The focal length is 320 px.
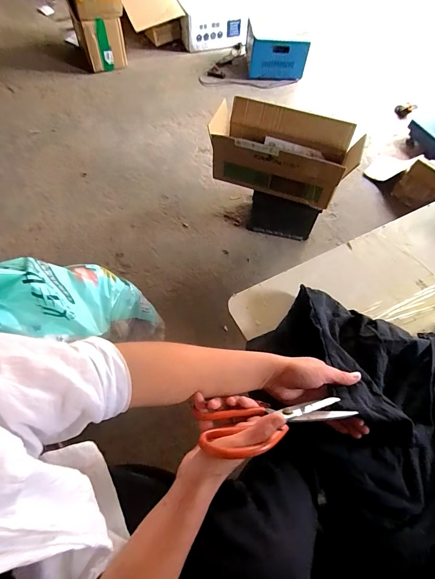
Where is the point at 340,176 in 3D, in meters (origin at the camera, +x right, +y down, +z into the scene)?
(0.331, -0.301, 0.875)

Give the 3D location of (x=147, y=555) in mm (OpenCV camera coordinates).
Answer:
(-66, 252, 285)

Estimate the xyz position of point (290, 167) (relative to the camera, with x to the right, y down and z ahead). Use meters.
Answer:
(0.204, -0.337, 0.913)

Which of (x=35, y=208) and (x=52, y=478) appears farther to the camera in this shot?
(x=35, y=208)

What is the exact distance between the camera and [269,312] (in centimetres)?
54.7

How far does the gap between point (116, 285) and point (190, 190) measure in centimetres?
61.3

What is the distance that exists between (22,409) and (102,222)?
1053mm

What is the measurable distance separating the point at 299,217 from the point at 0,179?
1163 millimetres

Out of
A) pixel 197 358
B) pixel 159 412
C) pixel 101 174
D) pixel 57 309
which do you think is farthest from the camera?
pixel 101 174

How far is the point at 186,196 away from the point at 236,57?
869 mm

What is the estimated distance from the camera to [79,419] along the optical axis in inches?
12.81

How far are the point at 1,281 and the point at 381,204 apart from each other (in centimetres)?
128.5

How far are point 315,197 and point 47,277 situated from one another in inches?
29.96

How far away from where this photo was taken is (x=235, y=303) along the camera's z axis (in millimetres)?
556

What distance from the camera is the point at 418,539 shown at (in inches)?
14.75

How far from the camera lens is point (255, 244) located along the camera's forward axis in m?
1.16

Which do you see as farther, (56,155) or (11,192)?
(56,155)

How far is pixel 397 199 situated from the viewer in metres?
1.24

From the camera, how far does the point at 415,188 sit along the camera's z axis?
1173mm

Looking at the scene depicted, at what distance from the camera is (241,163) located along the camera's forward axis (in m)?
0.96

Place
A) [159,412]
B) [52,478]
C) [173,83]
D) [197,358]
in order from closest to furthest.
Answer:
[52,478] < [197,358] < [159,412] < [173,83]

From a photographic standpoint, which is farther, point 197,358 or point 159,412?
point 159,412

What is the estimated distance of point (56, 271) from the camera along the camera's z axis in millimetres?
704
